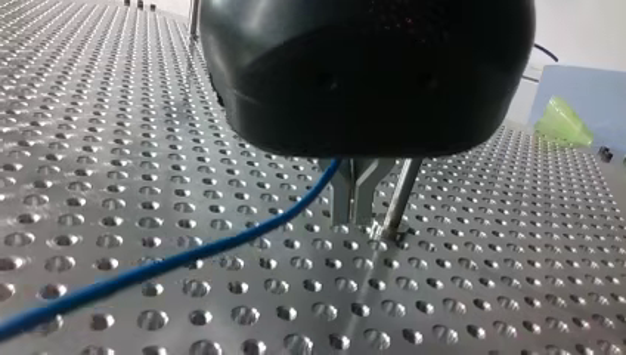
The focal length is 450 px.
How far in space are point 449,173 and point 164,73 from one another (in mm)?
262

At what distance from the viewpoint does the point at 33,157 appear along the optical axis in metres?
0.208

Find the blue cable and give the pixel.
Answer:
[183,256]

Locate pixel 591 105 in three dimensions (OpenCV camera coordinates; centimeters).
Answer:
(48.8, -15.3, 80.4)

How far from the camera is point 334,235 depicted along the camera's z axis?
0.680ft

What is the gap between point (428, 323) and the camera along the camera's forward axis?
0.166 m

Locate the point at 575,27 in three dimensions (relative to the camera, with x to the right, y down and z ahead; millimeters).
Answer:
(560, -357, 979)

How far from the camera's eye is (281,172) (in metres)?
0.261

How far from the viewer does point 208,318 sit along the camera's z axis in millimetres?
142

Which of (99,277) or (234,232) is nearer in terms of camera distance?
(99,277)

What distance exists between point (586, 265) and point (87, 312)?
0.785 feet

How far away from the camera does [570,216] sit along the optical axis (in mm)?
309

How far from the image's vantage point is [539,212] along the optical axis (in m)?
0.302

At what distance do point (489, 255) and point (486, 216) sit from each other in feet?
0.166

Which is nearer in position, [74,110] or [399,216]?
[399,216]

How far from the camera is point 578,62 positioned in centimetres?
101.3

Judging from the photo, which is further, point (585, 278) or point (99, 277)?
point (585, 278)

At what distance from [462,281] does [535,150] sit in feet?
1.099
